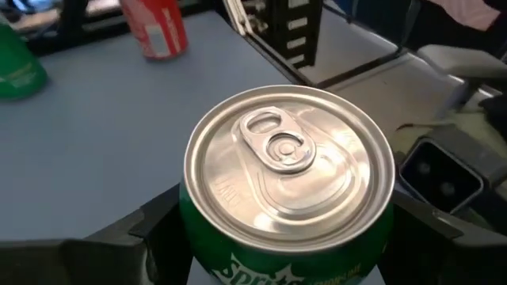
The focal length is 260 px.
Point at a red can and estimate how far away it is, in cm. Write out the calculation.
Location: (154, 15)
Edges: (132, 32), (181, 20)
Apparent span = sqrt((181 - 132)**2 + (32 - 20)**2) = 50 px
Physical span ~ 6.1 cm
Distance = focal length * physical span / apparent span = 260 * 6.1 / 50 = 31.7 cm
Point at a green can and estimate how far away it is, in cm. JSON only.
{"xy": [287, 185], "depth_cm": 6.8}
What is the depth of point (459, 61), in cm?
43.2
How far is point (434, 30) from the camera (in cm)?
126.8
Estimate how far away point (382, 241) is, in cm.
7.2
